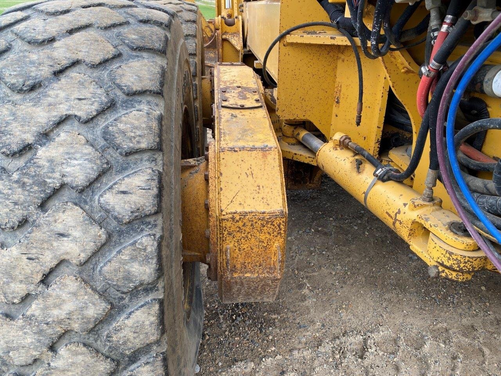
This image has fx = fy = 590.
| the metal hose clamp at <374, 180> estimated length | 0.13 m |
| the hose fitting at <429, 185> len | 0.08 m |
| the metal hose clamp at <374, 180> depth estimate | 1.69 m |
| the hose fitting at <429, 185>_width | 0.03 m |
